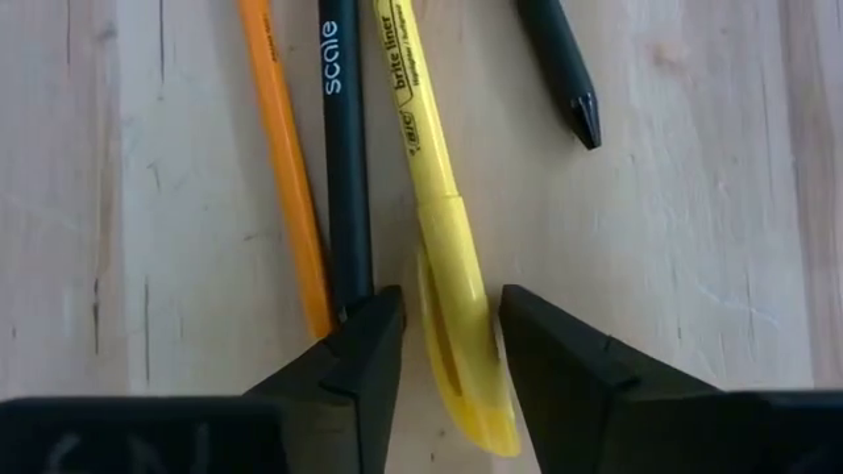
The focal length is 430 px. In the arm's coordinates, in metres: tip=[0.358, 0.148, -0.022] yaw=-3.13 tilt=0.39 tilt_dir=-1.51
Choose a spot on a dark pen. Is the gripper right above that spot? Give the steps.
Dark pen: at (345, 171)
Where the gripper would land: (462, 310)
Error right in the image ~ -0.026 m
Error up in the image ~ 0.032 m
Image right, in the arm's axes = (cos(yaw), sin(yaw)) = (cos(-3.13), sin(-3.13)) = (-1.000, -0.012)
Image up, in the arm's axes = (-sin(yaw), cos(yaw)) = (0.012, -1.000)
Move = error right * image right + error up * image up = -0.026 * (-1.000, -0.012) + 0.032 * (0.012, -1.000) = (0.026, -0.032) m
Goal = tip + move = (0.358, 0.148) + (0.026, -0.032) = (0.384, 0.116) m
Distance to move = sqrt(0.026**2 + (-0.032)**2) = 0.041 m
Lined up (within 0.02 m)? 0.041 >= 0.02, so no
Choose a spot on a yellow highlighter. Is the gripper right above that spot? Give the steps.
Yellow highlighter: at (441, 249)
Where the gripper would land: (462, 310)
Error right in the image ~ -0.006 m
Error up in the image ~ 0.016 m
Image right, in the arm's axes = (cos(yaw), sin(yaw)) = (cos(-3.13), sin(-3.13)) = (-1.000, -0.012)
Image up, in the arm's axes = (-sin(yaw), cos(yaw)) = (0.012, -1.000)
Move = error right * image right + error up * image up = -0.006 * (-1.000, -0.012) + 0.016 * (0.012, -1.000) = (0.006, -0.016) m
Goal = tip + move = (0.358, 0.148) + (0.006, -0.016) = (0.364, 0.132) m
Distance to move = sqrt(0.006**2 + (-0.016)**2) = 0.017 m
Lined up (within 0.02 m)? 0.017 < 0.02, so yes
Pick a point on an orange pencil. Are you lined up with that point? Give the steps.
Orange pencil: at (283, 171)
Where the gripper would land: (462, 310)
Error right in the image ~ -0.040 m
Error up in the image ~ 0.032 m
Image right, in the arm's axes = (cos(yaw), sin(yaw)) = (cos(-3.13), sin(-3.13)) = (-1.000, -0.012)
Image up, in the arm's axes = (-sin(yaw), cos(yaw)) = (0.012, -1.000)
Move = error right * image right + error up * image up = -0.040 * (-1.000, -0.012) + 0.032 * (0.012, -1.000) = (0.040, -0.032) m
Goal = tip + move = (0.358, 0.148) + (0.040, -0.032) = (0.398, 0.116) m
Distance to move = sqrt(0.040**2 + (-0.032)**2) = 0.051 m
Lined up (within 0.02 m)? 0.051 >= 0.02, so no
